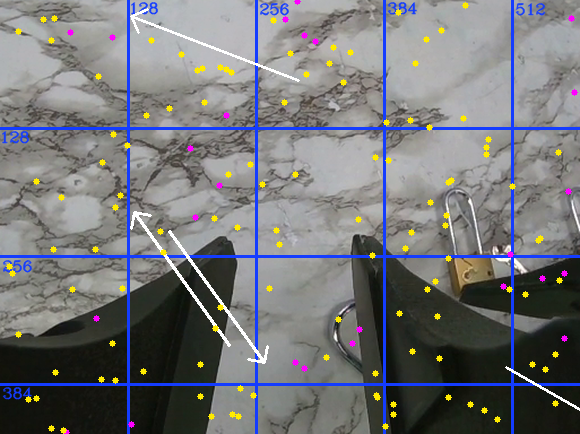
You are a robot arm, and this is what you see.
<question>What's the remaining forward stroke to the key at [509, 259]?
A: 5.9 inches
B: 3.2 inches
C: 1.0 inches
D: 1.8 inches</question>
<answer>B</answer>
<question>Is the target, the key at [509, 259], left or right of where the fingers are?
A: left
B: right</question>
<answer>B</answer>
